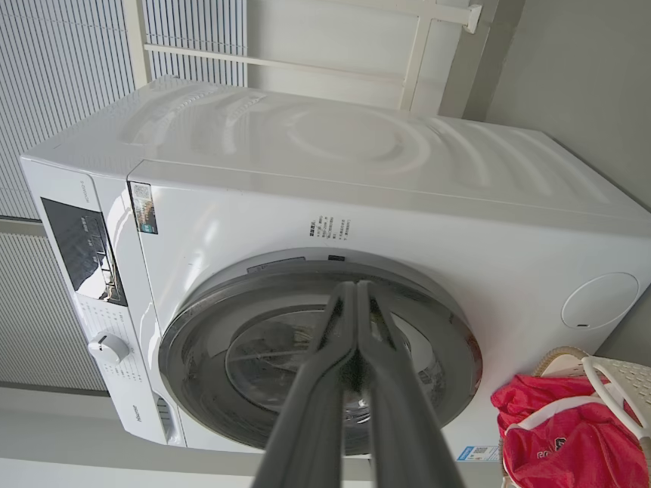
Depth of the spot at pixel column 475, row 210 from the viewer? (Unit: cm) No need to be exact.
The z-distance from the camera to the spot at pixel column 475, row 210 is 45 centimetres.
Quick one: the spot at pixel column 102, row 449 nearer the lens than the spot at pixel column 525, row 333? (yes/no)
no
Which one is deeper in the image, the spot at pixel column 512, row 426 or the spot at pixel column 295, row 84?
Between the spot at pixel column 295, row 84 and the spot at pixel column 512, row 426, the object deeper in the scene is the spot at pixel column 295, row 84.
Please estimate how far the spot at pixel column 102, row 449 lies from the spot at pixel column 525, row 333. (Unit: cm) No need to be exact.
Measured point to point, the spot at pixel column 102, row 449 and the spot at pixel column 525, row 333 are 203 centimetres apart.
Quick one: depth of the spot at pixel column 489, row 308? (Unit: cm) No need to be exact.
The picture puts the spot at pixel column 489, row 308 at a depth of 51 centimetres.
